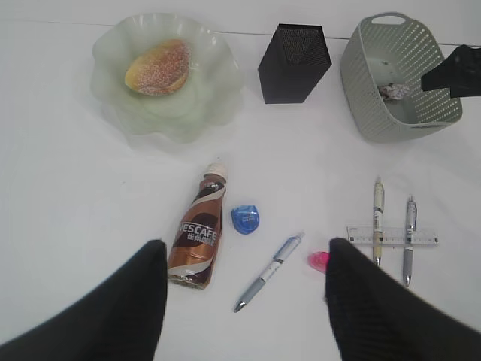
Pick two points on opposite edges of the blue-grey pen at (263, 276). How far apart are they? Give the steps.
Real span ≈ 14.9 cm
Edge pixels: (234, 311), (301, 232)
Span in pixels = sqrt((301 - 234)^2 + (311 - 232)^2) = 104 px
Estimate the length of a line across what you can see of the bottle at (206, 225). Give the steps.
Real span ≈ 5.3 cm
Edge pixels: (181, 219), (222, 229)
Span in pixels = sqrt((222 - 181)^2 + (229 - 219)^2) = 42 px
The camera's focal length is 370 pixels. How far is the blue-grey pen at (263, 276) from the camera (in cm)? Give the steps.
Depth = focal length * real span / span in pixels = 370 * 14.9 / 104 = 53.0 cm
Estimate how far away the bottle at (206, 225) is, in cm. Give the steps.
Depth = focal length * real span / span in pixels = 370 * 5.3 / 42 = 46.7 cm
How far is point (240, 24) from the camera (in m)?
0.67
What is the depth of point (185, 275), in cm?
43.6
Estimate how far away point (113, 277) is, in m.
0.09
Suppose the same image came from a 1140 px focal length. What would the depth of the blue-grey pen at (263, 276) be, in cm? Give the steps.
Depth = focal length * real span / span in pixels = 1140 * 14.9 / 104 = 163.3 cm
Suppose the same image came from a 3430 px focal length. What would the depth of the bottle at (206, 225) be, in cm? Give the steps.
Depth = focal length * real span / span in pixels = 3430 * 5.3 / 42 = 432.8 cm
